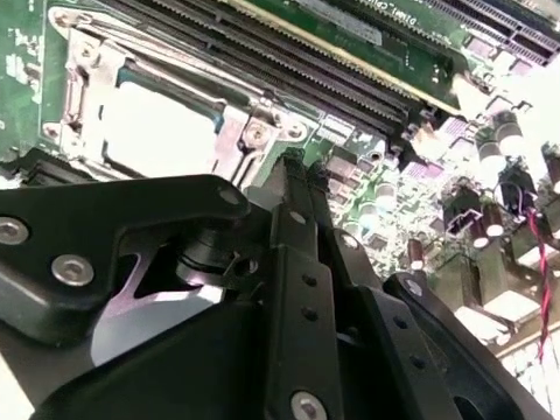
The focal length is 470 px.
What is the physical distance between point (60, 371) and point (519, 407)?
8.2 centimetres

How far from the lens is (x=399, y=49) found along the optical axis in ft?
0.44

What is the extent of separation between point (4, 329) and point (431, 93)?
11.1cm

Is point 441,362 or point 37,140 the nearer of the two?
point 441,362

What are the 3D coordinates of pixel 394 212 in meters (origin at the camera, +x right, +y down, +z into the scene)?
(0.048, 0.001, 0.198)

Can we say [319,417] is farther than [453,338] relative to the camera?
No

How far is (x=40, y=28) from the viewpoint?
168mm

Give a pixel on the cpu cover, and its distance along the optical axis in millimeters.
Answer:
(88, 112), 183 millimeters

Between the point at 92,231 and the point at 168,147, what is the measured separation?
4.36 inches

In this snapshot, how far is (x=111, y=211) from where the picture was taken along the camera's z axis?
8.7 cm

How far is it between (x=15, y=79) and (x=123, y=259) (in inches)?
5.43

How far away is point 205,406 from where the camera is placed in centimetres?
6.4

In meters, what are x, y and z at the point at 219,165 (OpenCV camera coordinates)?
(-0.025, -0.018, 0.189)

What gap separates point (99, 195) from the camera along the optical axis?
3.51 inches

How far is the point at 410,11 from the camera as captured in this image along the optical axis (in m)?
0.14

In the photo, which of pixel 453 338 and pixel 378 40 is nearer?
pixel 453 338

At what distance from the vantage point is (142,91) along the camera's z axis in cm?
17.0

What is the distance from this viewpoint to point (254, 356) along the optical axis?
0.07 meters
